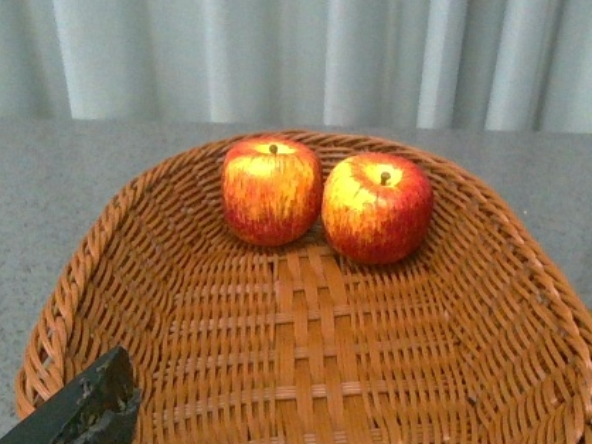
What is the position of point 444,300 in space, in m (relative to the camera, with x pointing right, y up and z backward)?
(0.089, -0.047, -0.337)

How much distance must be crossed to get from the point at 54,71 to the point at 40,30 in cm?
4.7

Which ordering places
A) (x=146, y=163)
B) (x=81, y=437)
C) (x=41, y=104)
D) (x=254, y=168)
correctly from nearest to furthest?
(x=81, y=437) < (x=254, y=168) < (x=146, y=163) < (x=41, y=104)

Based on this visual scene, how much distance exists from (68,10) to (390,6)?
348 mm

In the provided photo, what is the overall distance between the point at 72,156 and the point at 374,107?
0.34m

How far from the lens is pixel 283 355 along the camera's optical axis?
30.1cm

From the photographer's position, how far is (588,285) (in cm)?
38.0

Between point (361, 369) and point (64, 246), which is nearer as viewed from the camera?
point (361, 369)

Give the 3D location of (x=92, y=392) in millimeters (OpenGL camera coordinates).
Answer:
(-30, -25, -84)

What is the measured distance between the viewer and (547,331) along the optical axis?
24.9 cm

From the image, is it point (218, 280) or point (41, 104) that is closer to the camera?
point (218, 280)

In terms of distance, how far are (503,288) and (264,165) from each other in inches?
6.20

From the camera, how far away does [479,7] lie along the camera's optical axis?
2.046ft

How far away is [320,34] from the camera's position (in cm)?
63.3

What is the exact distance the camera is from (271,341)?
0.31m

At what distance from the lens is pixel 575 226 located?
45.5 cm

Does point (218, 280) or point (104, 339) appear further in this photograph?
point (218, 280)

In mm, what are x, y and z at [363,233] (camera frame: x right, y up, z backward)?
(40, -7, -337)

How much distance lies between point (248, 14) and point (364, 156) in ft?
1.08

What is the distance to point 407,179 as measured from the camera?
0.34 m

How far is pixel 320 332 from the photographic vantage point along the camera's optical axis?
1.041 feet

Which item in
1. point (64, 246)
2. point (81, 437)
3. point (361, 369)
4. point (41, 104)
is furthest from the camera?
point (41, 104)

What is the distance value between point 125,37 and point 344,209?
425mm
